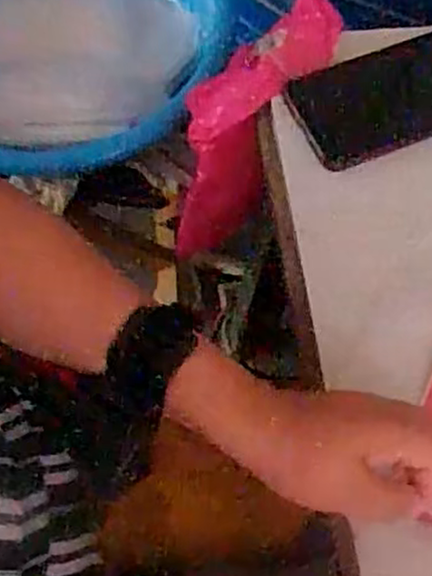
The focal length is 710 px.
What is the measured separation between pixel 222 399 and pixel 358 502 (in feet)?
0.266

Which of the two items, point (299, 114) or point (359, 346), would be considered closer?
point (359, 346)

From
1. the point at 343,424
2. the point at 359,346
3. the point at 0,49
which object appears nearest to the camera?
the point at 343,424

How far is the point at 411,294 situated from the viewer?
45.2 centimetres

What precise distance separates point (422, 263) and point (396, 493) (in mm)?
169

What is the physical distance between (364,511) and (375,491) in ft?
0.037

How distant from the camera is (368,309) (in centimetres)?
45.1

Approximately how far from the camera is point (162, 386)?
360 mm

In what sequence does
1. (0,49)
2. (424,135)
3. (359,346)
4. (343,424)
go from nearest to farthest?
(343,424), (359,346), (424,135), (0,49)

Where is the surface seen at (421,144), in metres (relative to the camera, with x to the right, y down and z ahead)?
(0.141, -0.098, 0.492)

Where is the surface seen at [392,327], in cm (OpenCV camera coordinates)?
(10.8, 2.5, 44.2)

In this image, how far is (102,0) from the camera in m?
0.741

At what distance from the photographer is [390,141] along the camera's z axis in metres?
0.494

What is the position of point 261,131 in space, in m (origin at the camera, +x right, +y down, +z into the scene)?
(0.032, -0.110, 0.503)

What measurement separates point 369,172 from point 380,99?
0.177ft

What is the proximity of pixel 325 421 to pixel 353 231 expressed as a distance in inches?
6.35

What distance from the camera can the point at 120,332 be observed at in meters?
0.361

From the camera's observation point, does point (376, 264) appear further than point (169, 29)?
No

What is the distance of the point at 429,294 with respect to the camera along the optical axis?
1.482 feet

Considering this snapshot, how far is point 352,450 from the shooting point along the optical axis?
0.348 meters

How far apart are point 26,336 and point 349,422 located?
0.167 m

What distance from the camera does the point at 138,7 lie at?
0.738 m

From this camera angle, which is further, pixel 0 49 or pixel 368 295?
pixel 0 49
